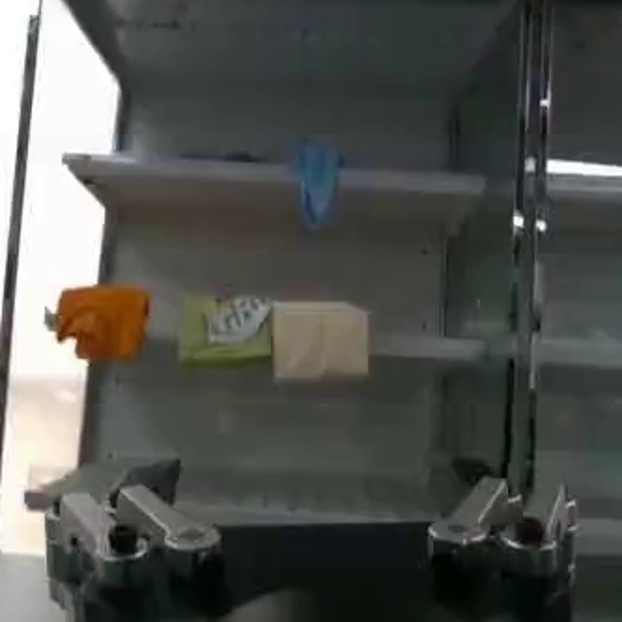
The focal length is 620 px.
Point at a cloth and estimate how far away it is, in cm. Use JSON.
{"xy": [318, 329], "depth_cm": 123.1}
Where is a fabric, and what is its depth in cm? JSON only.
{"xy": [223, 337], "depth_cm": 122.9}
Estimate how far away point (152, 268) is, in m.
1.66
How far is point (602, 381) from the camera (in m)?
1.54
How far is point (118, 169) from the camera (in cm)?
131.2
